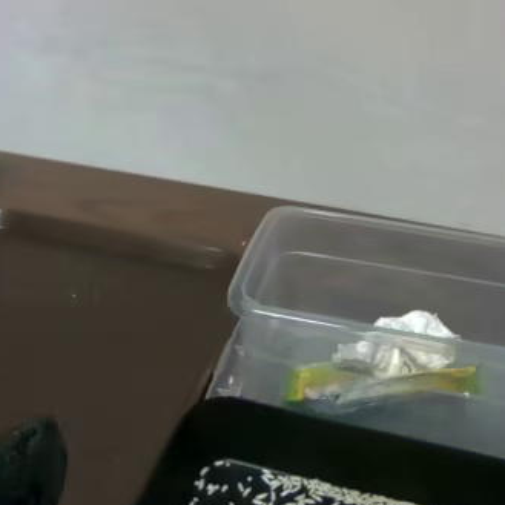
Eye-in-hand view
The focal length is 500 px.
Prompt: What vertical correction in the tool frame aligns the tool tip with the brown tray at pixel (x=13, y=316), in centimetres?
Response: 11.1 cm down

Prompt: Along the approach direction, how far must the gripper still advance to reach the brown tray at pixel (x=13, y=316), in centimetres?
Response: 25.0 cm

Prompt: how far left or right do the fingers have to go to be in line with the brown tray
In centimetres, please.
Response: 21.6 cm to the left

